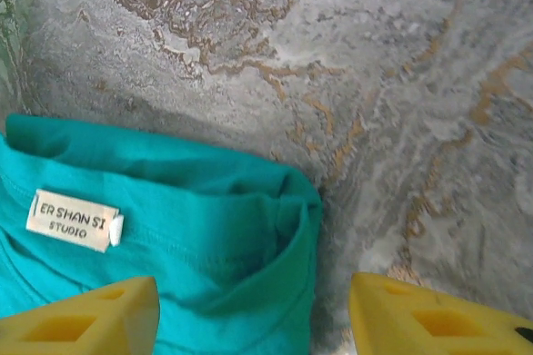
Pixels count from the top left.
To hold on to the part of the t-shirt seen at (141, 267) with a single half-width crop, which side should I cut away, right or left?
Right
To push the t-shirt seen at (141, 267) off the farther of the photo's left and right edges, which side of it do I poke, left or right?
Left
